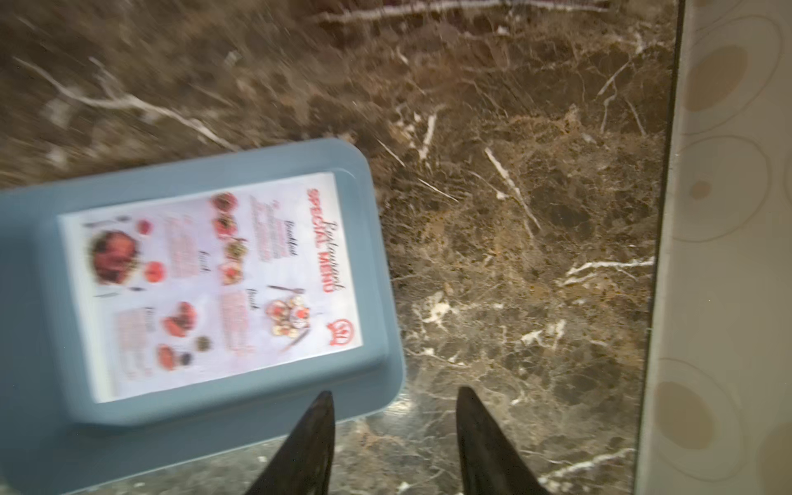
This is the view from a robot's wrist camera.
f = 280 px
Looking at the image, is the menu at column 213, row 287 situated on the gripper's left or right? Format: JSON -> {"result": "left"}
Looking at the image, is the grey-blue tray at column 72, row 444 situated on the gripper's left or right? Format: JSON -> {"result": "left"}
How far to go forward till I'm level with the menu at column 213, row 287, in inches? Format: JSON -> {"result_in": 4.8}
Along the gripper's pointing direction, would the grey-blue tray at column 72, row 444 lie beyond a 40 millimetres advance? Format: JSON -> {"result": true}
